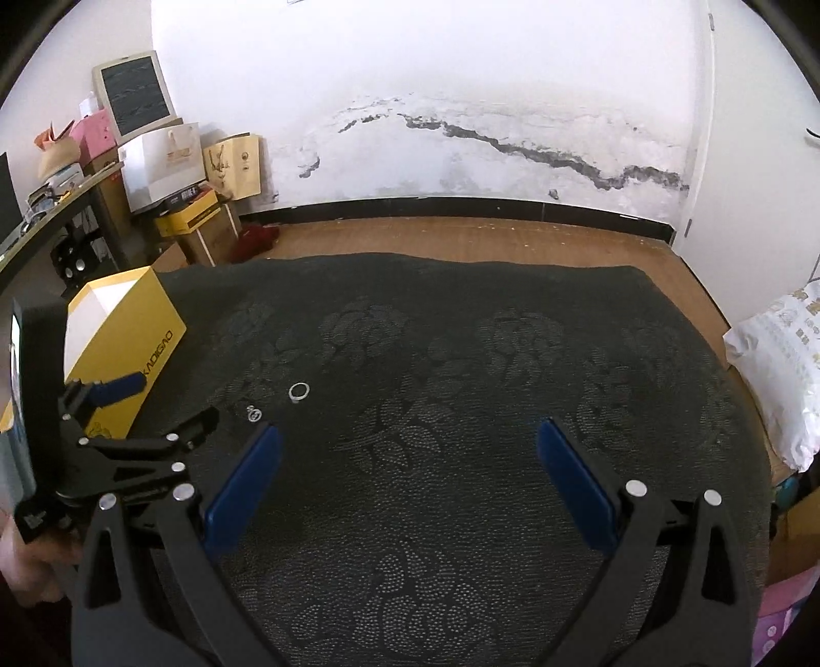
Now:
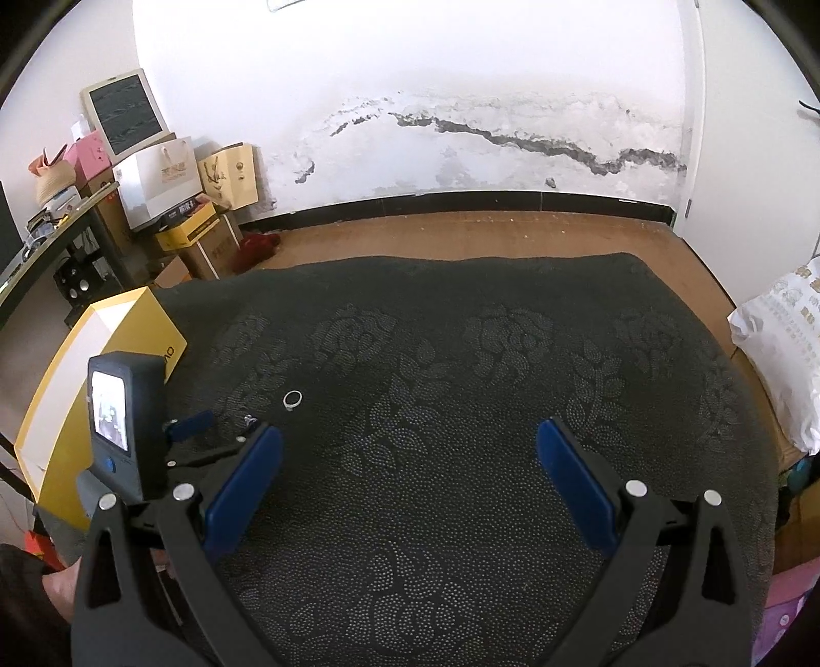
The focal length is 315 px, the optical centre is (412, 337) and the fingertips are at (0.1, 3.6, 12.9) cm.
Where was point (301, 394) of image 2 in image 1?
[307, 387]
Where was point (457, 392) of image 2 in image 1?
[470, 391]
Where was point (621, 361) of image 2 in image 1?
[629, 369]
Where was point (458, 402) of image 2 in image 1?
[470, 401]
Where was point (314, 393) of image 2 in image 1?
[322, 386]
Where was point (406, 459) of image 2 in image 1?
[418, 457]
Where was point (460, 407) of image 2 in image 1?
[473, 406]
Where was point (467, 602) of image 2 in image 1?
[480, 603]
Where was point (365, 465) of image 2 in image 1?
[375, 462]
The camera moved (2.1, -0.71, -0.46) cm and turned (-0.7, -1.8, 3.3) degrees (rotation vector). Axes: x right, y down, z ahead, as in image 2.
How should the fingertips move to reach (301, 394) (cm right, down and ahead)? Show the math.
Same point in image 1: (307, 387)
Lens distortion: too large to triangulate
Depth by eye ≈ 27.9 cm
Right of the camera ≈ -10.5 cm
Down from the camera ≈ 5.4 cm
From the fingertips = (right, down, depth) − fingertips = (-10.5, 5.4, 27.9) − (0.1, 3.6, 12.9) = (-10.6, 1.8, 15.0) cm
Would the fingertips close on that exact spot? no
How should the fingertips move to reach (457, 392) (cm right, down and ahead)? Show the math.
Same point in image 1: (470, 391)
Lens distortion: small
Corrected for the turn = (470, 391) rotated by (0.7, 1.8, -3.3) degrees = (483, 384)
Shift in x = 483 − 457 = 26 px
Pixels from centre = 483 − 412 = 71 px
Depth = (focal length × move right − pixels from centre × move ahead) ÷ shift = (315 × 2.1 − 71 × (-0.46)) ÷ 26 = (661.5 − (-32.66)) ÷ 26 = 694.16 ÷ 26 = 26.7 cm
Right of the camera ≈ 3.9 cm
Down from the camera ≈ 4.8 cm
From the fingertips = (right, down, depth) − fingertips = (3.9, 4.8, 26.7) − (0.1, 3.6, 12.9) = (3.8, 1.2, 13.8) cm
Would the fingertips close on that exact spot? no
